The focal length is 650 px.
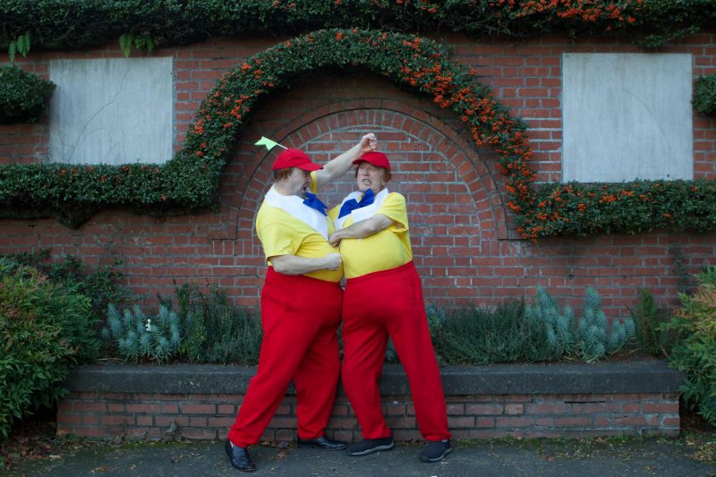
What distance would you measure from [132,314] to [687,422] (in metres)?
4.67

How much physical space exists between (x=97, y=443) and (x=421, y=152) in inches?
139

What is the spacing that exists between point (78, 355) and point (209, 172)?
5.81ft

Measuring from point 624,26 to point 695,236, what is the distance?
76.4 inches

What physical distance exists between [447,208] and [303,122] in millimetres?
1498

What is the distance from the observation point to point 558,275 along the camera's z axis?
5.77 metres

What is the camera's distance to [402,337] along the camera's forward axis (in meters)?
4.32

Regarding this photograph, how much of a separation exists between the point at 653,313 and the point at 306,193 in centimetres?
294

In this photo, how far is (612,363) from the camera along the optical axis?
195 inches

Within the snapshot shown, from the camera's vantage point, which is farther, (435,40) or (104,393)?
(435,40)

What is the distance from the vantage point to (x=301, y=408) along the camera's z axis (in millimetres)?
4609

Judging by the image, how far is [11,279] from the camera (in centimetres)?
475

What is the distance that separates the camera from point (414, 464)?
4375mm

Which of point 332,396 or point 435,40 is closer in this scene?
point 332,396

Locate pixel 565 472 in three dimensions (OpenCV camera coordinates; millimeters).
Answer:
(1341, 1518, 4223)

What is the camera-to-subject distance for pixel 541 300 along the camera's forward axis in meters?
5.48

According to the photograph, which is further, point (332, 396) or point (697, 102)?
point (697, 102)

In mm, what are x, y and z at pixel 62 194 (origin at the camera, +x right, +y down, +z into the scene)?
(-2547, -378, 5617)

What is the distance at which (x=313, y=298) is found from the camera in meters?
4.32

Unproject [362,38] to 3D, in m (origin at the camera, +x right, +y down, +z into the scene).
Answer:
(0.04, -1.66, 5.43)

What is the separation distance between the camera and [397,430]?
15.6 feet
